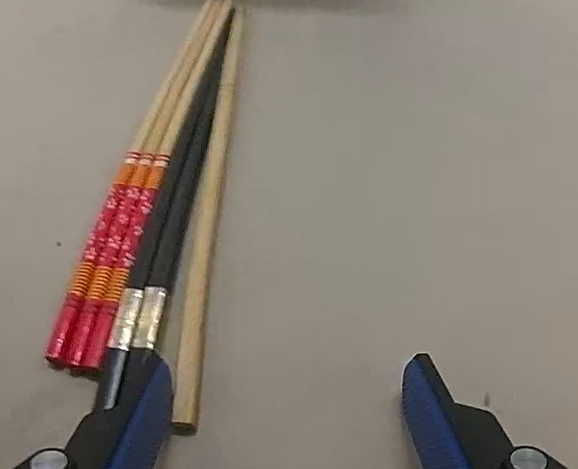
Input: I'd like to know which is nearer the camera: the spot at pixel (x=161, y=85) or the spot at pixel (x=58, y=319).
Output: The spot at pixel (x=58, y=319).
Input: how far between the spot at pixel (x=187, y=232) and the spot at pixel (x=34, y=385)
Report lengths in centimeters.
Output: 6.9 centimetres.
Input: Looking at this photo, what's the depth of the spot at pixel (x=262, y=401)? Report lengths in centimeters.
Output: 12.4 centimetres.
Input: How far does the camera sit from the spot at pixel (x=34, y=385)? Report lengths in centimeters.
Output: 12.6 centimetres.
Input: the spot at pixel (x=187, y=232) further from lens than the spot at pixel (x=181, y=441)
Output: Yes.
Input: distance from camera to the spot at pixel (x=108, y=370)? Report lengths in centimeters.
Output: 12.5 centimetres.
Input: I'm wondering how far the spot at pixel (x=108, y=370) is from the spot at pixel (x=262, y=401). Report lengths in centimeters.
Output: 4.2 centimetres.
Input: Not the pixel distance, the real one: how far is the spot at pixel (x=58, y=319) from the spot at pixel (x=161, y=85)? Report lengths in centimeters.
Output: 12.9 centimetres.
